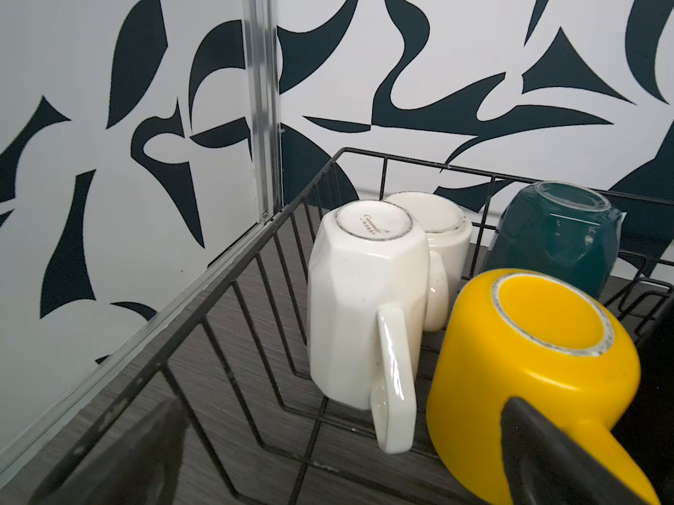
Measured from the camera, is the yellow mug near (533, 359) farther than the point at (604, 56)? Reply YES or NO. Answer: NO
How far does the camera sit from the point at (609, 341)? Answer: 13.9 cm
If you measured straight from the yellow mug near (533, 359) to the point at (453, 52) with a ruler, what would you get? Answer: 35.8 cm
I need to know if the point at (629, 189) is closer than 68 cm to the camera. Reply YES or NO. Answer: YES
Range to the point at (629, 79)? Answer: 33.7 cm
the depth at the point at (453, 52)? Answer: 37.2 cm
